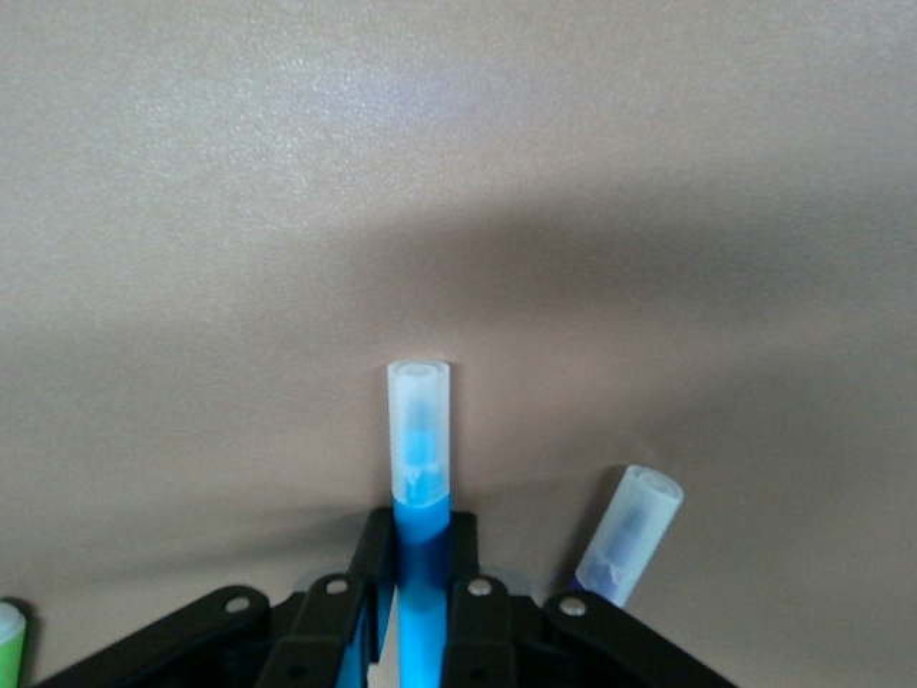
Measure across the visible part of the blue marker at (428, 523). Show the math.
Real size: about 1.4 cm
Edges: (396, 523), (447, 523)
Size in the image = 447 - 396 = 51 px
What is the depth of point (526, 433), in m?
0.15
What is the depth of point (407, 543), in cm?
14.7
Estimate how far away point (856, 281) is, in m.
0.13
